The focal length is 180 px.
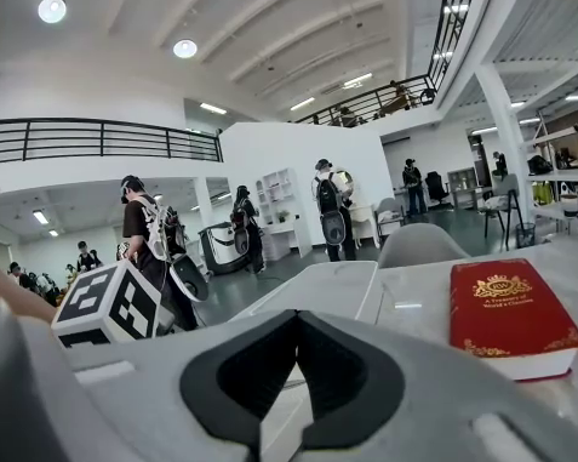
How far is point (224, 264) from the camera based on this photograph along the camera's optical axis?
147.27 inches

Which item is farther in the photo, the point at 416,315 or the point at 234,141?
the point at 234,141

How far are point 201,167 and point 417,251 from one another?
4.82m

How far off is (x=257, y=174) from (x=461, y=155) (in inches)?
223.70

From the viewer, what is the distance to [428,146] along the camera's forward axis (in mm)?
4089

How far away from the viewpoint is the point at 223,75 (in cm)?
507.0

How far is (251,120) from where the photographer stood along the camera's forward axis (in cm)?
651.8

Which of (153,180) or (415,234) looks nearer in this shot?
(415,234)

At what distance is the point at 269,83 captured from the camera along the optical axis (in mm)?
5771

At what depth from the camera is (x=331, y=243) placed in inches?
95.28

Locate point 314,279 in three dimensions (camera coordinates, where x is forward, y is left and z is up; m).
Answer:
(0.429, -0.060, -0.116)

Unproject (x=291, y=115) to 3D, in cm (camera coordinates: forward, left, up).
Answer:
(761.5, -7.0, 533.7)

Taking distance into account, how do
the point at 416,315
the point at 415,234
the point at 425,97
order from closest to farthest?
the point at 416,315, the point at 415,234, the point at 425,97

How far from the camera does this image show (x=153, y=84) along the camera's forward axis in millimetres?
3261

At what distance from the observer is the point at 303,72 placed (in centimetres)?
534.8

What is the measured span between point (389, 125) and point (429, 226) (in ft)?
14.54

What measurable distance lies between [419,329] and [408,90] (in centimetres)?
598.7

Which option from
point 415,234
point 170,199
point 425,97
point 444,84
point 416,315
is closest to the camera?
point 416,315

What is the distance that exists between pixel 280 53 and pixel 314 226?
5684 millimetres

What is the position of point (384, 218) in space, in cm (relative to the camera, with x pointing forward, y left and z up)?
(277.8, -156.7, 18.9)

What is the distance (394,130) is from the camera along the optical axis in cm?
373.6

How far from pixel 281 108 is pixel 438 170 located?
22.754 ft
